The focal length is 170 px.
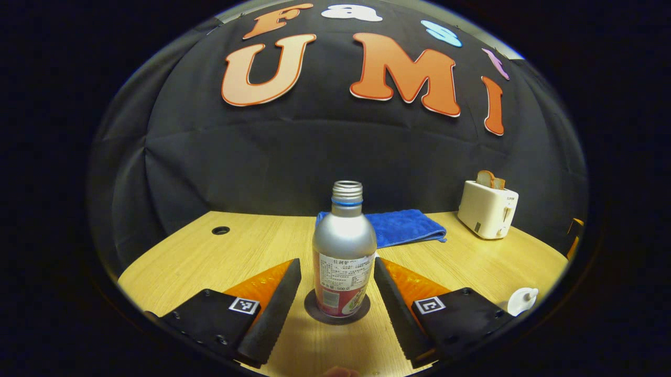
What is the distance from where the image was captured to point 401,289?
91 millimetres

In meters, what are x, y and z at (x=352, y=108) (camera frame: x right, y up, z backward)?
(0.045, 0.254, -0.395)

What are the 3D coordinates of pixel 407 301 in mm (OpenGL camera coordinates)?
(46, -78, -76)

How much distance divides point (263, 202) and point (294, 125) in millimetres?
262

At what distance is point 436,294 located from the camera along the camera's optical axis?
7.6 centimetres

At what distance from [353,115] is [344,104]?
0.141ft

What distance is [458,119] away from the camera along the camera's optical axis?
0.386 meters

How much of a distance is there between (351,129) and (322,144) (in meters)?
0.091

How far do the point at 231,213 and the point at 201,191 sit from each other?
5.48 inches

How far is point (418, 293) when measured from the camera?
0.082m

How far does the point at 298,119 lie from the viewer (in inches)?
15.54

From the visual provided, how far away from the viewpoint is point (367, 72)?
13.16 inches

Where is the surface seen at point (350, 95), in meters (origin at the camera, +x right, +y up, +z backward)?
(0.041, 0.293, -0.378)

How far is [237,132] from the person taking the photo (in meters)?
0.384

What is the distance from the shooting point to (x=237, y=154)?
405 mm

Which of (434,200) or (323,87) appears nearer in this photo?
(323,87)

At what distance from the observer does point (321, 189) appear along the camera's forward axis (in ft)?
1.536

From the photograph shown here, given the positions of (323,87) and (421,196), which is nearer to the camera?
(323,87)

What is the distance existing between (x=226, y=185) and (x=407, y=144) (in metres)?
0.550

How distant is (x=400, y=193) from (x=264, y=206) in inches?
16.37
